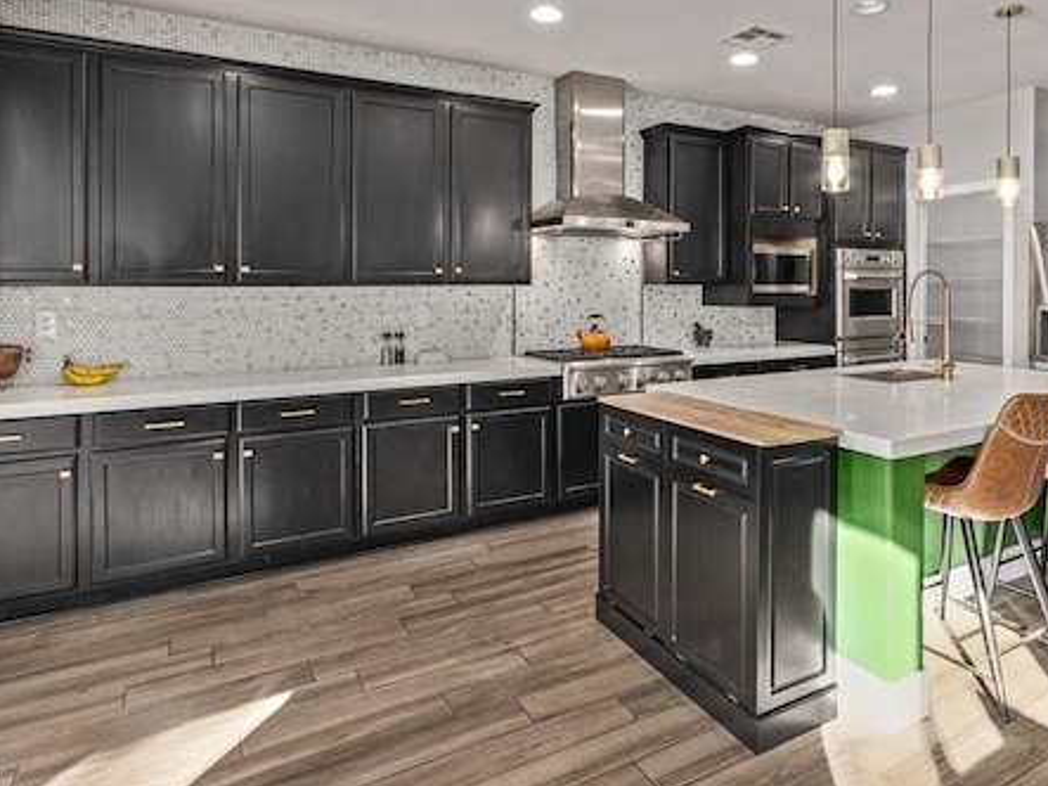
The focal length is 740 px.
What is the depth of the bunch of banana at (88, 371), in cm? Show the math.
Opposite edges: (60, 370), (119, 375)
Actual span ≈ 28.1 cm
Apparent span = √((119 - 60)² + (375 - 370)²) = 59 px
Depth = focal length × actual span / apparent span = 740 × 28.1 / 59 = 352.4 cm
